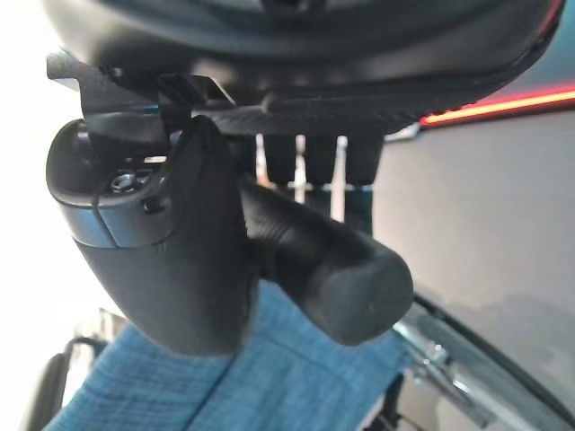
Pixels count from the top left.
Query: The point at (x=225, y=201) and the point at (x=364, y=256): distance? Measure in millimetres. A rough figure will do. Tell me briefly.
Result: I get 39 mm.
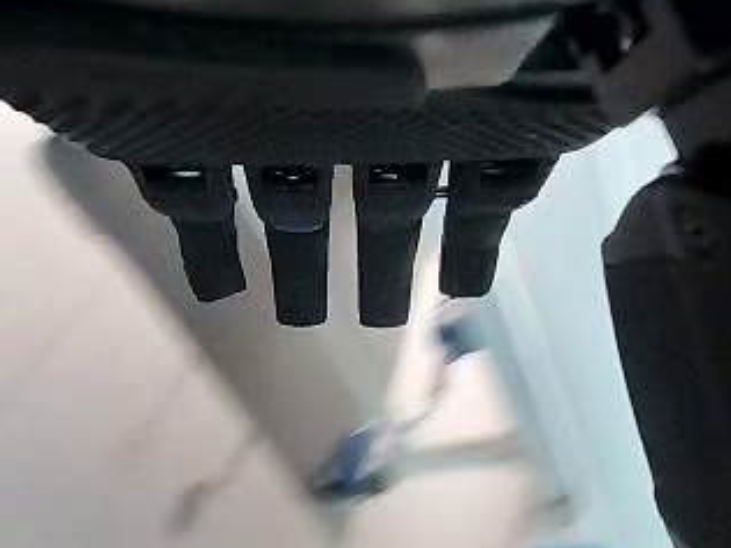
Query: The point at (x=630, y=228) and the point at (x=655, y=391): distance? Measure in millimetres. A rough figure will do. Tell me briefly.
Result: I get 26 mm.
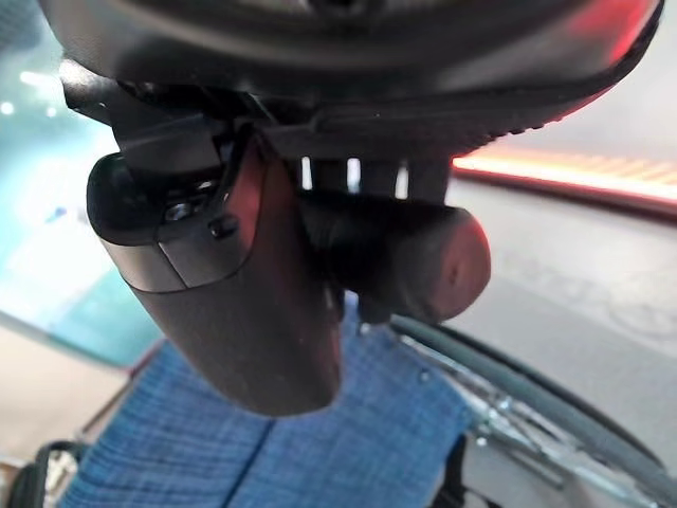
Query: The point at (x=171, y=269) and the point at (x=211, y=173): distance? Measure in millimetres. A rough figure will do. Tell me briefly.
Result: I get 20 mm.
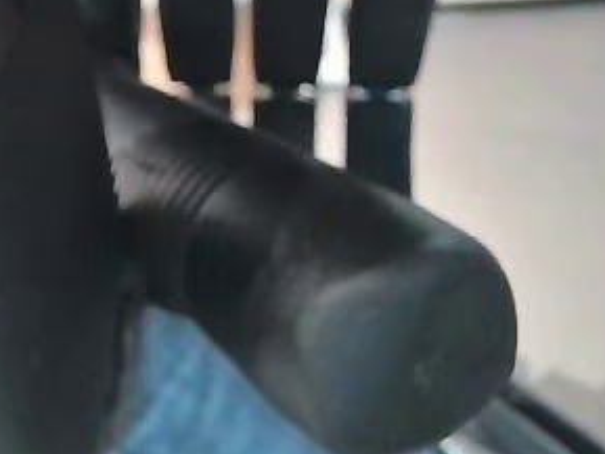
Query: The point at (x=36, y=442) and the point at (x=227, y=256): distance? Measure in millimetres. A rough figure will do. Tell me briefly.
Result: I get 36 mm.
